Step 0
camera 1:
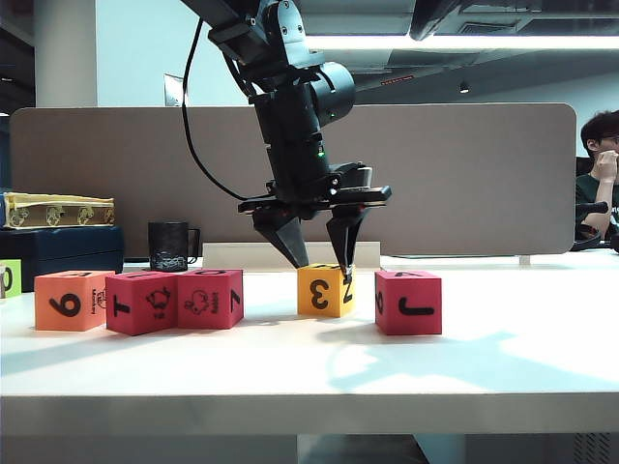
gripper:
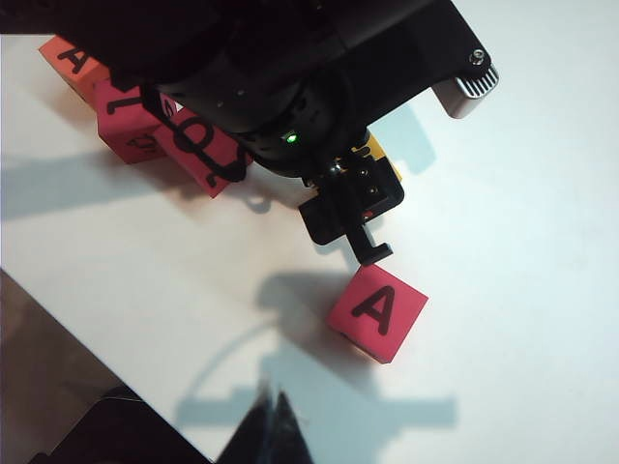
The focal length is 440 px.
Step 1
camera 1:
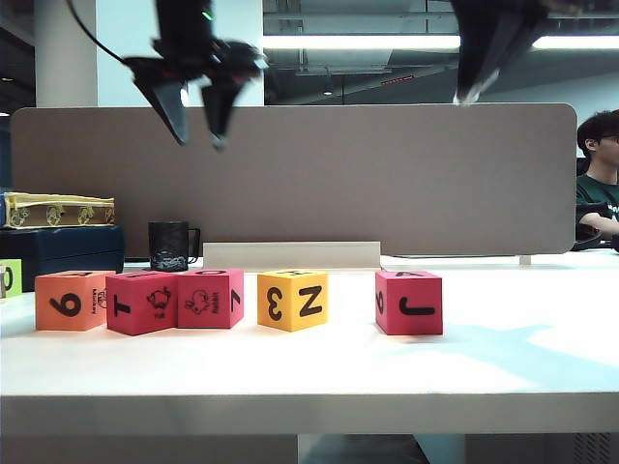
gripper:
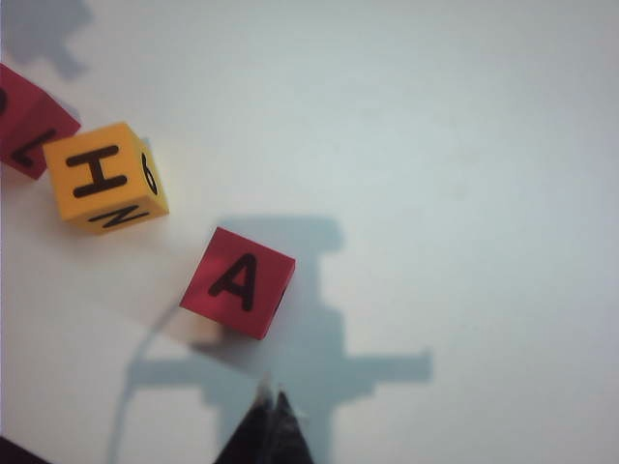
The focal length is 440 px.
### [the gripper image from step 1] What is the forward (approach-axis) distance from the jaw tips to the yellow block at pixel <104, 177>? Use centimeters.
Approx. 17.7 centimetres.

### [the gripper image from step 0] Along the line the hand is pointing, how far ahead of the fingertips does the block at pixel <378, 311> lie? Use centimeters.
I'd say 16.2 centimetres.

